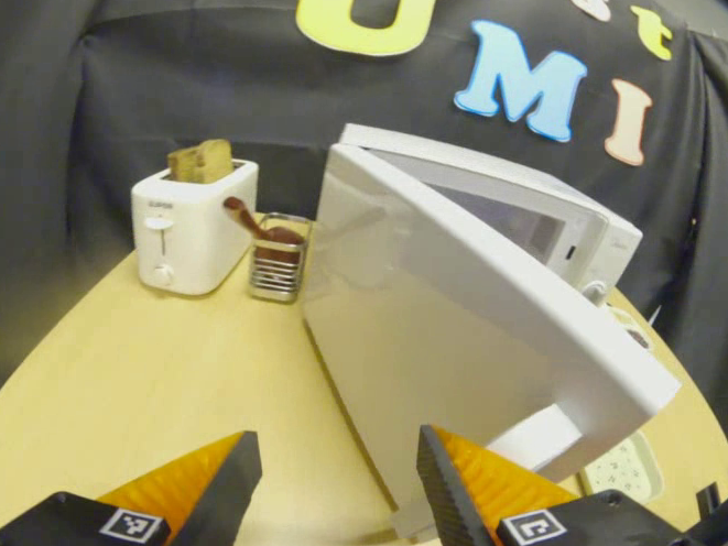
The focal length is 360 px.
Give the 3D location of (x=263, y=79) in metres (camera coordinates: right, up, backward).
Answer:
(-0.218, 0.503, -0.663)

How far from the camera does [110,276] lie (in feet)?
1.448

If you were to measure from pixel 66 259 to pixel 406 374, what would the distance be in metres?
0.888

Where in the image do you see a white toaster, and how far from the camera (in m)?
[192,222], 0.406 m

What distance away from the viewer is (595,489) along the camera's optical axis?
0.269m

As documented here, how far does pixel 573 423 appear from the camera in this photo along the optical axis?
0.377 ft

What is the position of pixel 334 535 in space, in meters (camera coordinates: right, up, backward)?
(-0.020, -0.248, -0.214)

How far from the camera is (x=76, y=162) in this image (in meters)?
0.619

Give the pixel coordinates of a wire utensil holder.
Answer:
(278,255)

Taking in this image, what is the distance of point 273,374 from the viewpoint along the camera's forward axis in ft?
1.227

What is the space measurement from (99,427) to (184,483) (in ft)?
0.845

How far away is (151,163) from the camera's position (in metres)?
0.701

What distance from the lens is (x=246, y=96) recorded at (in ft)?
2.215

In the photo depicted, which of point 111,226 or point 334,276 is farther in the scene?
point 111,226

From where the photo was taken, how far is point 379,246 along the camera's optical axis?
268mm

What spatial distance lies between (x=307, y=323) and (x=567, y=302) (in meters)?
0.383

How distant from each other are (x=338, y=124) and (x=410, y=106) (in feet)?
0.608

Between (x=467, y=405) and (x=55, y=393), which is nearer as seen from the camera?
(x=467, y=405)
